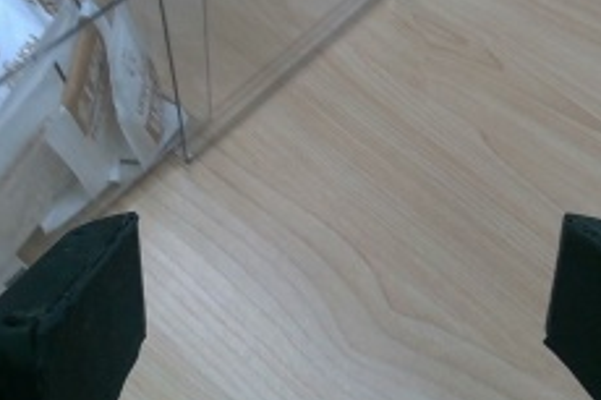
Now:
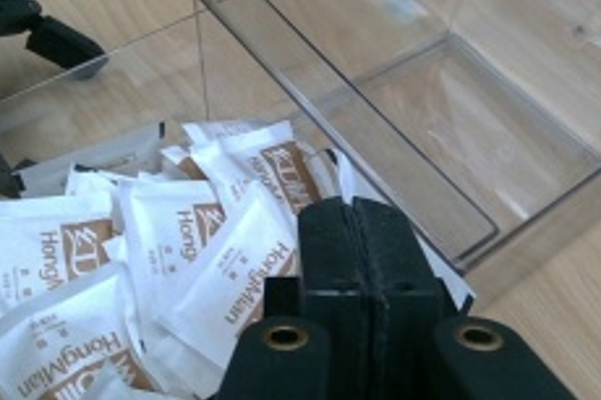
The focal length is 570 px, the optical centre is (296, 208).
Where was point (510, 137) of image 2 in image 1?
out of view
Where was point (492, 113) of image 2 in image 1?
out of view
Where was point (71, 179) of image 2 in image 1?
out of view
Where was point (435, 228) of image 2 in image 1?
out of view
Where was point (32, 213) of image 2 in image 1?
out of view
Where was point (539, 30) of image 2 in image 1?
out of view
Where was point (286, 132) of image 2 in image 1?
out of view
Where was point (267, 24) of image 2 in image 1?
out of view
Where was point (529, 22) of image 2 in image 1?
out of view
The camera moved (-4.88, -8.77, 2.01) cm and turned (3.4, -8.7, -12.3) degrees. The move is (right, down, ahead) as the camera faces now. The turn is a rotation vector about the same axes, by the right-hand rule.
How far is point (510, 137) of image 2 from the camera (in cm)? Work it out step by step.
Match in image 1: out of view, so can't triangulate
Depth by eye ≈ 33.9 cm
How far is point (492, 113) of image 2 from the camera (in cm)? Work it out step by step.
Match in image 1: out of view, so can't triangulate
Depth by eye ≈ 34.8 cm
